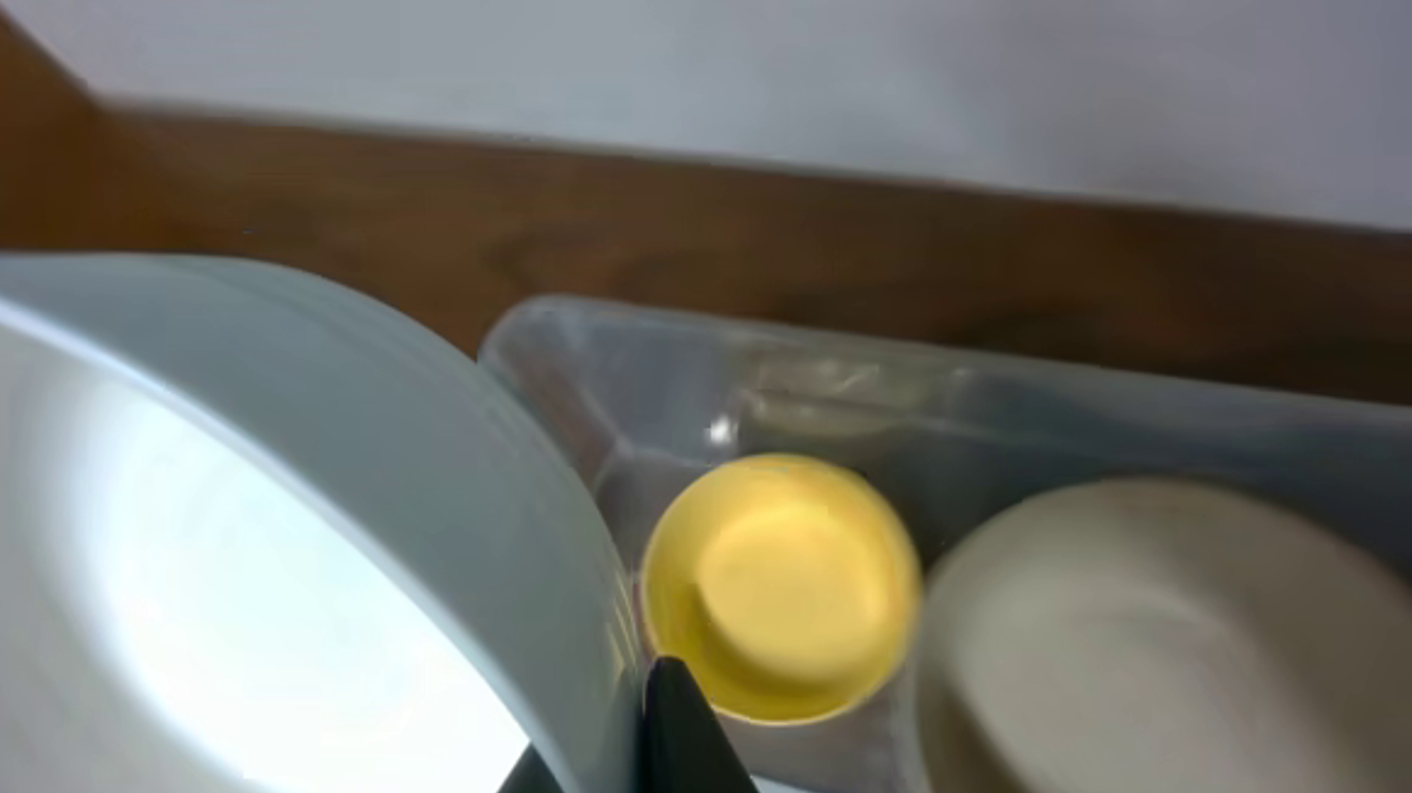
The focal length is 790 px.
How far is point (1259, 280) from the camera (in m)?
0.39
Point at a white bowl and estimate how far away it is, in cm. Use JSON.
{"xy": [174, 606], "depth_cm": 12.3}
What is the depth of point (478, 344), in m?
0.51
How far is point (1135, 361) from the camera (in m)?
0.39
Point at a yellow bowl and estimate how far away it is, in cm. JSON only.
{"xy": [780, 585], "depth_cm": 35.7}
